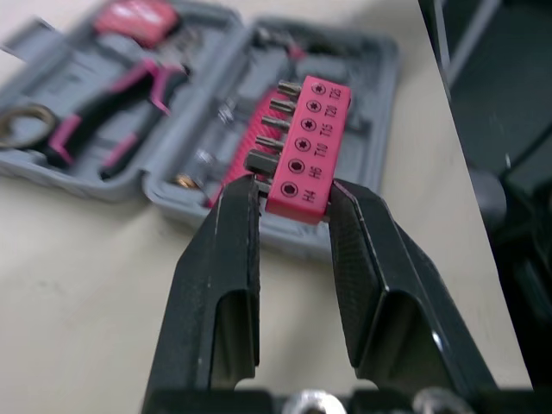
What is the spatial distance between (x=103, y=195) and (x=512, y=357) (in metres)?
0.231

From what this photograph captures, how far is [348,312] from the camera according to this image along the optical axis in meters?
0.071

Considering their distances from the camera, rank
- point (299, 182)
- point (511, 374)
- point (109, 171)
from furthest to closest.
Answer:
point (109, 171), point (511, 374), point (299, 182)

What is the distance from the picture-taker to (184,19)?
29.4 cm

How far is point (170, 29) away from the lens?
0.282 meters

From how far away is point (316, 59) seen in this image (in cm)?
27.5

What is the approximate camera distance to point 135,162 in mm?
218

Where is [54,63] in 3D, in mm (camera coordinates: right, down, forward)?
(-167, -107, 253)

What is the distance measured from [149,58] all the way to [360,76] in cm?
16.6

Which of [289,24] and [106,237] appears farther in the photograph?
[289,24]

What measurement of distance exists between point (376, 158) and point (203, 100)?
128 mm

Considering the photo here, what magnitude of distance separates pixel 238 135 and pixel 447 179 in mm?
144

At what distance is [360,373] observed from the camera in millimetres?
69

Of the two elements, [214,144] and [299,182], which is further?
[214,144]

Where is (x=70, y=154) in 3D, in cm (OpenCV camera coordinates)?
(-13.2, -3.3, 21.6)

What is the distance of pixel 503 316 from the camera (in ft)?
0.536

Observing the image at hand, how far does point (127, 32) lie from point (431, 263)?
11.74 inches

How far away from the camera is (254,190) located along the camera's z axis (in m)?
0.084

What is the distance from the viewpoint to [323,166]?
3.84 inches

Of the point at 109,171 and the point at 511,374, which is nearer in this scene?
the point at 511,374

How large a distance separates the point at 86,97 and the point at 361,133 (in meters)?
0.198

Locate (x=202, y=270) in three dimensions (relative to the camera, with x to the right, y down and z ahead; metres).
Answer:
(-0.014, 0.012, 0.062)

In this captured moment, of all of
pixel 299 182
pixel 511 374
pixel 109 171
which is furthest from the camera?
pixel 109 171
